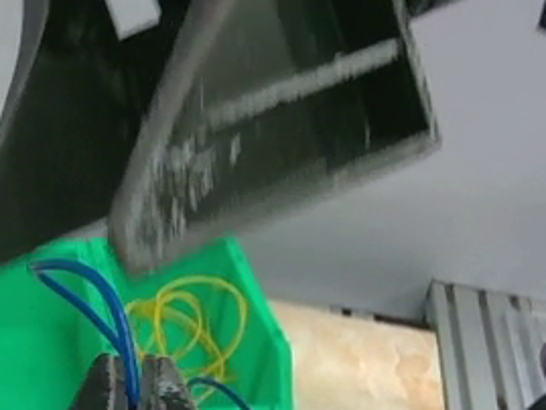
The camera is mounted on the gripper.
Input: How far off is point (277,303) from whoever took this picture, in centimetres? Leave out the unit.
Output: 79.9
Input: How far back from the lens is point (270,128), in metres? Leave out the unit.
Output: 0.195
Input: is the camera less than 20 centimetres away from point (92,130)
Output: no
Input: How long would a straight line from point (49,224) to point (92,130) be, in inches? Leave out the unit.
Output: 1.2
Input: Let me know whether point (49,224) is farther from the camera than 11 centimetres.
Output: yes
